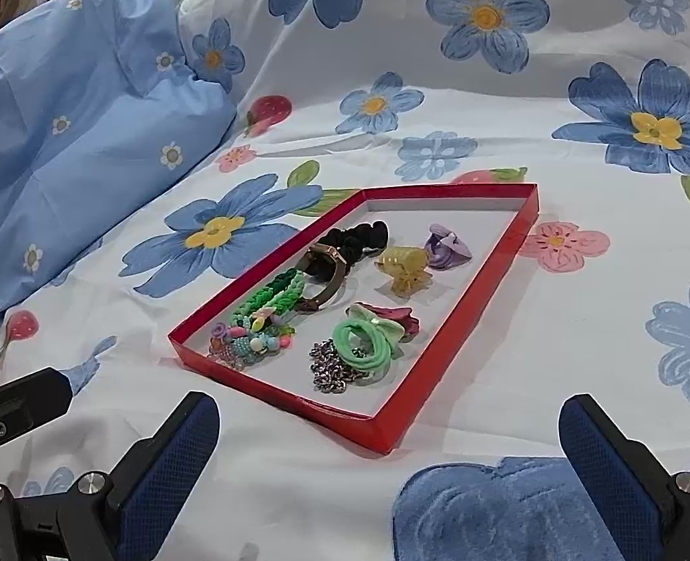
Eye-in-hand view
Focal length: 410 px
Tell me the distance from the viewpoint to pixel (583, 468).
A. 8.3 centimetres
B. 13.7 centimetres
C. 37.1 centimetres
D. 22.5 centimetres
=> A
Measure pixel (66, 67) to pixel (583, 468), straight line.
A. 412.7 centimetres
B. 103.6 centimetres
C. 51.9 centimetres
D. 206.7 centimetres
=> B
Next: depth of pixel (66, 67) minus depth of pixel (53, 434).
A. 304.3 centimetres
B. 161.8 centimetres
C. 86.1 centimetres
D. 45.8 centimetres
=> D
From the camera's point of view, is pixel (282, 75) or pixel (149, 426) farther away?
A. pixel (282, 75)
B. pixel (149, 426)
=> A
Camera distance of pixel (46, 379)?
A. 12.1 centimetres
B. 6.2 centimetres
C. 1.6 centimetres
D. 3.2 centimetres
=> A
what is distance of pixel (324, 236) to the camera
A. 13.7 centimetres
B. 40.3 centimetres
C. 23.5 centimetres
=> B
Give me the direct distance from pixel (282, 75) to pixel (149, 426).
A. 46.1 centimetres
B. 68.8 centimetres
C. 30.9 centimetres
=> B
